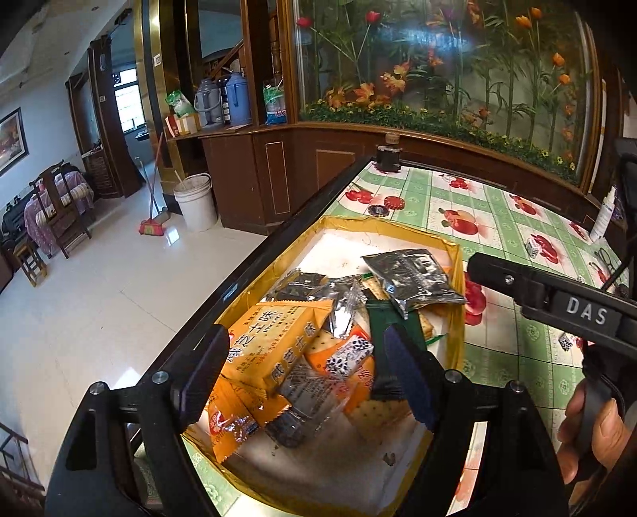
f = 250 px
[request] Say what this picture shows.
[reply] A hand-held gripper is reaching over a tray of snack packets on a table covered with a fruit-print cloth.
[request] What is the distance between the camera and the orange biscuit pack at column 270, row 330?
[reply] ~17.5 cm
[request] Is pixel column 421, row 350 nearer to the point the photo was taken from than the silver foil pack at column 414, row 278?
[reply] Yes
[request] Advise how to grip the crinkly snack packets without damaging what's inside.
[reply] Pinch gently by the edge.
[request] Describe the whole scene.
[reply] A black gripper is held over a yellow-rimmed tray filled with orange, dark and silvery packets, on a table with a green and white fruit-print cloth. Behind the table is dark wooden panelling with a glass panel decorated with flowers. To the left, a shiny tiled floor leads past a white bucket and a broom to a wooden chair and a framed picture on the wall.
